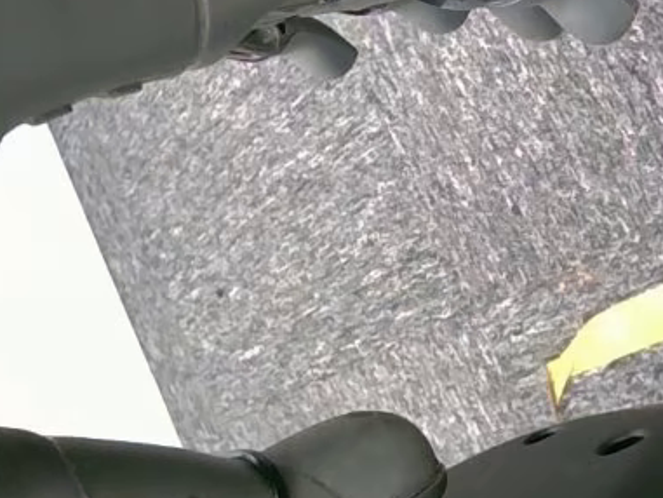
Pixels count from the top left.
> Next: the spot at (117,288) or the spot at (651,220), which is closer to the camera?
spot at (651,220)
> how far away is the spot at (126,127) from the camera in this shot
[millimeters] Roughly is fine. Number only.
986
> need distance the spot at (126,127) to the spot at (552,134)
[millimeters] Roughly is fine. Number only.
590
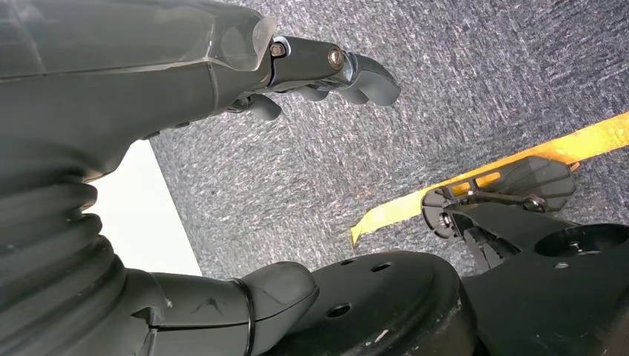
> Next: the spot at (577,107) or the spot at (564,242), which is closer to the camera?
spot at (564,242)
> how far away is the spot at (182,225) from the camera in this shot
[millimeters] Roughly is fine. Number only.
1028
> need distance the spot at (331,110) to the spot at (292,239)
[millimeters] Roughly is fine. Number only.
325
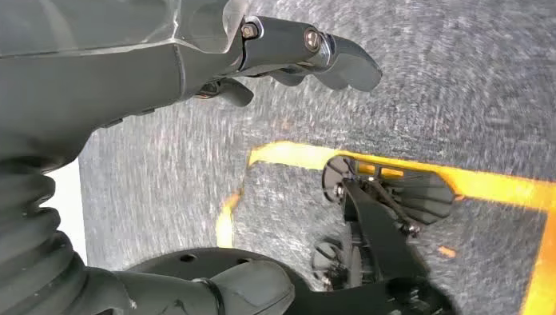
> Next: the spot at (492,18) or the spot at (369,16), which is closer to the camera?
spot at (492,18)
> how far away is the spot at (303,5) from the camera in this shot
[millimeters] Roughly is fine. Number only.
602
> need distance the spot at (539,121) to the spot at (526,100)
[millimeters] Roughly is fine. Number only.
34
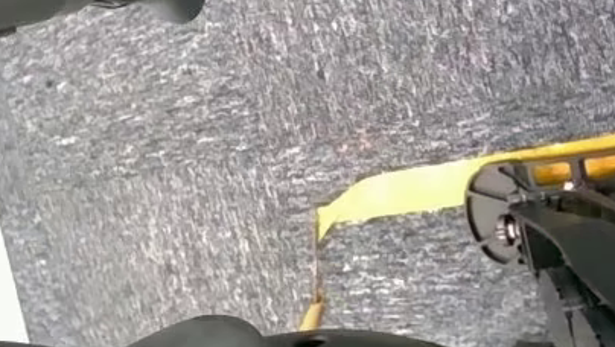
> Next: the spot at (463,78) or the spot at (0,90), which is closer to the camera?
spot at (463,78)
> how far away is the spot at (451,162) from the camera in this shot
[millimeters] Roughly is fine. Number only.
596
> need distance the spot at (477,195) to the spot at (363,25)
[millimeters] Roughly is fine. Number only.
187
